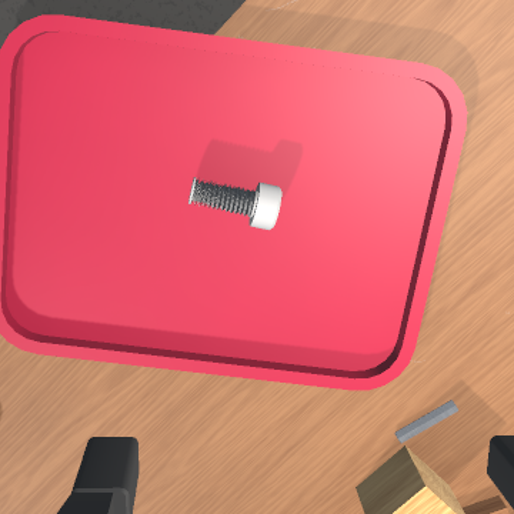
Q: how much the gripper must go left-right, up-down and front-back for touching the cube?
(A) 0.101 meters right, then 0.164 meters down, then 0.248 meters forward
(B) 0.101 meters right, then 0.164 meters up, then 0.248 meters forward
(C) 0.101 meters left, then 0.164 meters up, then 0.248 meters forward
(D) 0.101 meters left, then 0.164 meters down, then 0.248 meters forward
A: (A)
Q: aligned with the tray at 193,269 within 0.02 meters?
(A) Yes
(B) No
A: (B)
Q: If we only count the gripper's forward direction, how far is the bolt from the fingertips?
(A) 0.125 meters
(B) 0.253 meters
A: (B)
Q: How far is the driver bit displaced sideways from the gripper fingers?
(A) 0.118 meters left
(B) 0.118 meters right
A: (B)
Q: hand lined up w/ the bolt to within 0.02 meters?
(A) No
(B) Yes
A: (B)
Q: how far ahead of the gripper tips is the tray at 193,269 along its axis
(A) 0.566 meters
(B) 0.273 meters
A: (B)
